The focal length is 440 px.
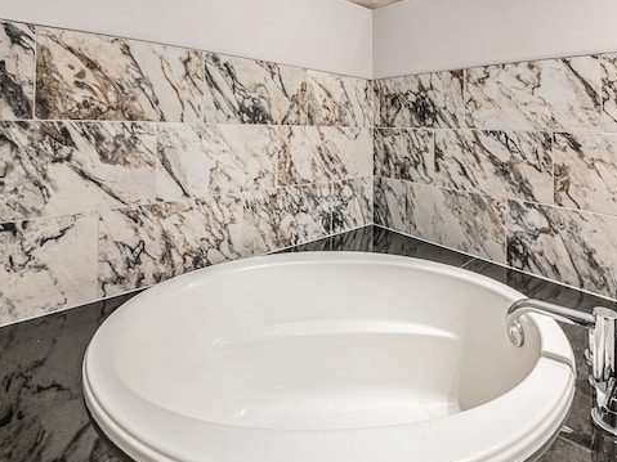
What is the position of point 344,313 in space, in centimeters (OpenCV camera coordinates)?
(14, 31, 167)

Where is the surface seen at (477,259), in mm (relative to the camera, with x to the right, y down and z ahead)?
(696, 117, 1776)

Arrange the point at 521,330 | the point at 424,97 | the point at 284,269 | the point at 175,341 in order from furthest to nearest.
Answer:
the point at 424,97 > the point at 284,269 > the point at 175,341 > the point at 521,330

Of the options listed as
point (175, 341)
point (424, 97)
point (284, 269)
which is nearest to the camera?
point (175, 341)

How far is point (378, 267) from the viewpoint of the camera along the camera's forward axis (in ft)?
5.30

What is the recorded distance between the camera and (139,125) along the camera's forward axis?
1423 millimetres

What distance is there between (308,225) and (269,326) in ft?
1.82

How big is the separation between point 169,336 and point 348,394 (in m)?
0.67

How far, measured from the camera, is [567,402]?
2.56 feet

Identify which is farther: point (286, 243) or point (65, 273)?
point (286, 243)

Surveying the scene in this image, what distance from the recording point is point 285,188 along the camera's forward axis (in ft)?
6.15

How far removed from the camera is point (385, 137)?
219cm

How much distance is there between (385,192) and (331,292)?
772 millimetres

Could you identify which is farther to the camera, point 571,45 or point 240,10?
point 240,10

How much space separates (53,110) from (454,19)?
1531 millimetres

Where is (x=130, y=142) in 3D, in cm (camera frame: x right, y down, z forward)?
(-56, -28, 141)

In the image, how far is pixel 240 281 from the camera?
5.10 ft

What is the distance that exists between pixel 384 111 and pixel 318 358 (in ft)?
4.15

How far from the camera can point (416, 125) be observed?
200 centimetres

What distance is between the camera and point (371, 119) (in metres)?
2.24

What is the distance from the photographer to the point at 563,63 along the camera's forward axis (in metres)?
1.43

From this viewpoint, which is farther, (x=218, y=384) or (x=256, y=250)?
(x=256, y=250)

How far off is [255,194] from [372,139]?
80 centimetres
